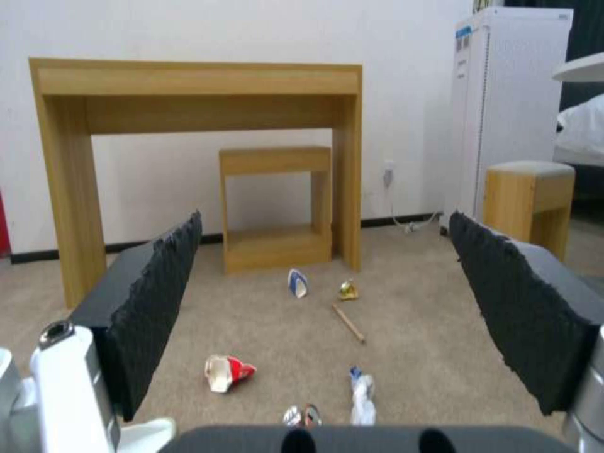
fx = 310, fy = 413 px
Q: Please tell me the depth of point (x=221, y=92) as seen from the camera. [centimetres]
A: I'd estimate 130.4 centimetres.
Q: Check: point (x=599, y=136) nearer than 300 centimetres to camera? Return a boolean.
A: True
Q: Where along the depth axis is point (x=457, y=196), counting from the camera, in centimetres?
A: Its depth is about 188.2 centimetres.
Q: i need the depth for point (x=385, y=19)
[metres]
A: Roughly 2.057 metres from the viewpoint.
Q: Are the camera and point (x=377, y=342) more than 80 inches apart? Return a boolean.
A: False
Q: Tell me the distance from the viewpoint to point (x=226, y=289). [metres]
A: It's roughly 1.415 metres from the lens.
